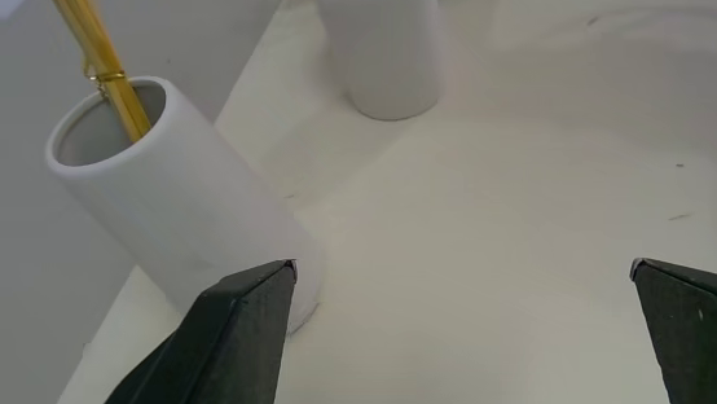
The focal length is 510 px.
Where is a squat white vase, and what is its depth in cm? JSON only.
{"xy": [176, 194], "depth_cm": 21.5}
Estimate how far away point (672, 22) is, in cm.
36.6
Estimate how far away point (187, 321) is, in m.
0.073
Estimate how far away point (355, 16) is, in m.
0.313
